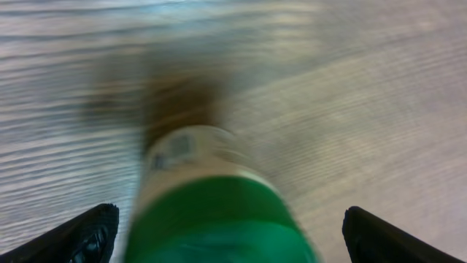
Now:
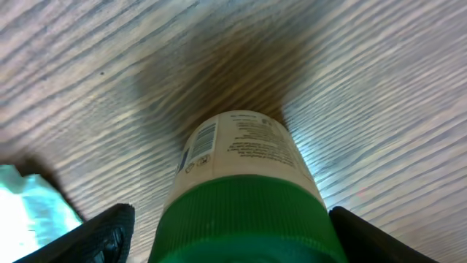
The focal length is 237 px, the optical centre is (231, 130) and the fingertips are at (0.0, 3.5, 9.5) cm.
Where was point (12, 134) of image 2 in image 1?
out of view
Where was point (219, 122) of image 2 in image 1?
[195, 134]
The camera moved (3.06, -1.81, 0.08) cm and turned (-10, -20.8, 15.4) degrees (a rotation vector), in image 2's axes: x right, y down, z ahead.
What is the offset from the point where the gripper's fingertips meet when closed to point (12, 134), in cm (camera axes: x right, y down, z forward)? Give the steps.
Match in image 1: out of view, so can't triangulate
Depth by eye ≈ 14.0 cm
Right of the camera ≈ -13.1 cm
Down from the camera ≈ 0.3 cm
Offset = (right, down, depth) − fingertips = (-13.1, 0.3, 14.0) − (0.0, 3.5, 9.5) = (-13.1, -3.2, 4.5) cm
Between the fingers? no
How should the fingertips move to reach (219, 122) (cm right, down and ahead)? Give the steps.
Match in image 1: (195, 134)
Lens distortion: small
Without the rotation = (195, 134) rotated by (10, 20.8, -15.4) degrees = (278, 90)
Disparity in x = 278 − 219 = 59 px
Pixels from centre = 278 − 231 = 47 px
Depth = (focal length × move right − pixels from centre × move ahead) / disparity = (237 × 3.06 − 47 × 0.08) / 59 = (725.22 − 3.76) / 59 = 721.46 / 59 = 12.2 cm
Right of the camera = (x − centre x) × depth / focal length = (219 − 231) × 12.2 / 237 = -0.6 cm
Down from the camera = (y − centre y) × depth / focal length = (122 − 130) × 12.2 / 237 = -0.4 cm
Offset = (right, down, depth) − fingertips = (-0.6, -0.4, 12.2) − (0.0, 3.5, 9.5) = (-0.6, -3.9, 2.7) cm
Between the fingers? no
